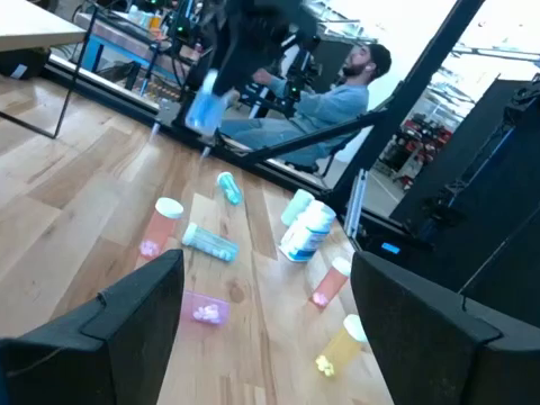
[request] How far ahead along the tool axis is the white cap at (168, 207) from the TCP? (in mm) Leave out the unit.
[reply] 232
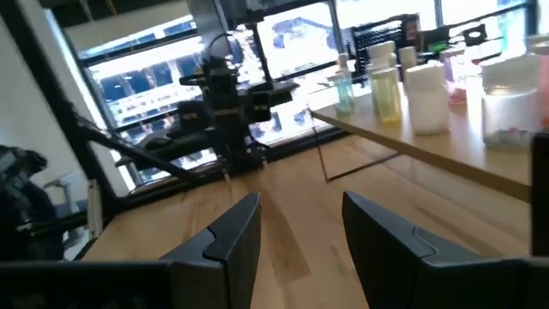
[request] How far ahead along the tool axis is the white cap at (513, 71) from the TCP? (in mm) Leave out the unit.
[reply] 95
